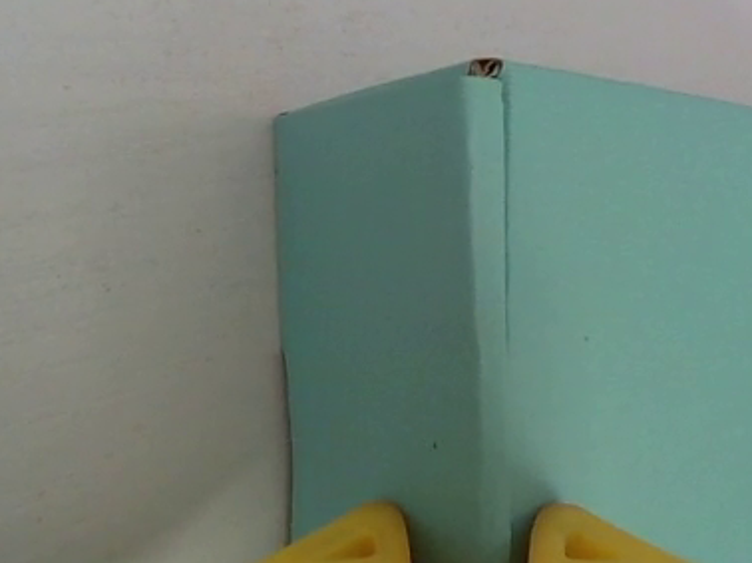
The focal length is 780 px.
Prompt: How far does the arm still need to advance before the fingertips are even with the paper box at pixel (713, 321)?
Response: Looks like 2.7cm.

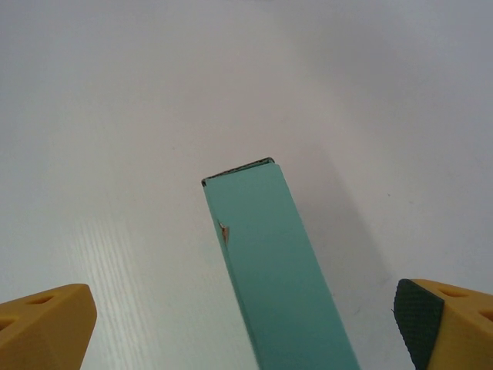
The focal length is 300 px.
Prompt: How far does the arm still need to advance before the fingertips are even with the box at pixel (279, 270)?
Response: Looks like 3.3cm.

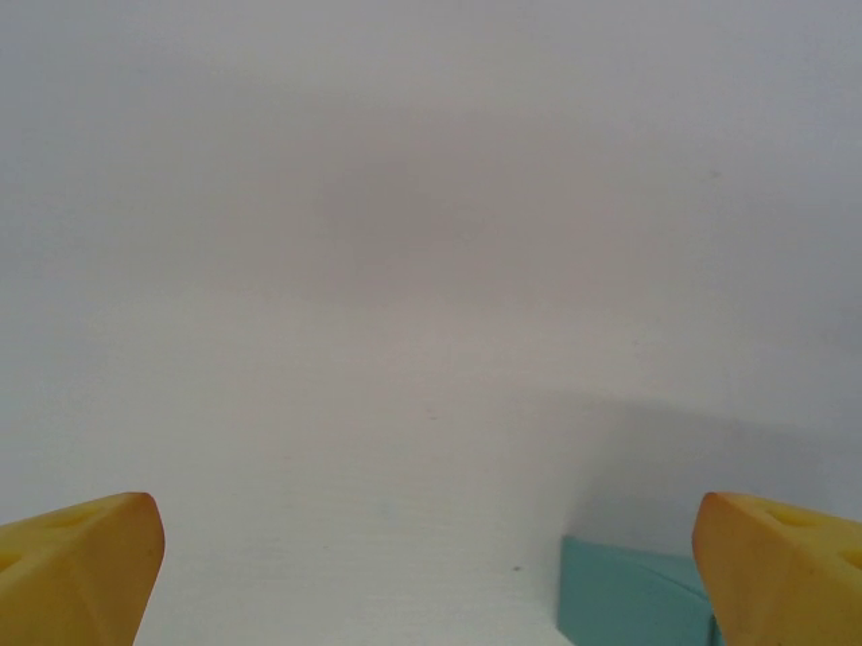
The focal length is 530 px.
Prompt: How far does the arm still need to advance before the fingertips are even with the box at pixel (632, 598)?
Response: Looks like 5.9cm.

